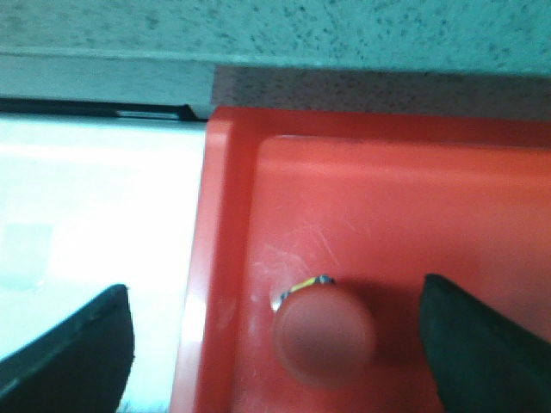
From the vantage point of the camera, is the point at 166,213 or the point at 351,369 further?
the point at 166,213

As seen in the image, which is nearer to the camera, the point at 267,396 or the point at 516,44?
the point at 516,44

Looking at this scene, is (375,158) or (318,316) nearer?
(318,316)

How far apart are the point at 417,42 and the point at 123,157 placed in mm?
183

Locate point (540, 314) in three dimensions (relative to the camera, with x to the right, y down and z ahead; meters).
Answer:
(0.135, 0.059, 0.216)

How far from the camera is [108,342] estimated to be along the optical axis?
0.321ft

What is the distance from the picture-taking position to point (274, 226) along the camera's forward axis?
0.24 m

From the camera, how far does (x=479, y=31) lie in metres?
0.15

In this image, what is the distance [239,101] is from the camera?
0.645 feet

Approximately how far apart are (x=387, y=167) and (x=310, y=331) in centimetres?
11.9

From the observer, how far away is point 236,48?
6.42 inches

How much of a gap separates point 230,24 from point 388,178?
4.85 inches

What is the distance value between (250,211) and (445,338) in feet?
0.51

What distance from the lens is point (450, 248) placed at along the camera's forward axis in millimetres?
227

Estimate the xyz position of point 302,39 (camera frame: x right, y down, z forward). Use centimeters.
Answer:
(1.1, -6.0, 16.1)

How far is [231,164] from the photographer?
0.23 meters

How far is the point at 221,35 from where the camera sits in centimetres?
16.5

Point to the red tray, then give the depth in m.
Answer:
[388, 189], 0.237 m
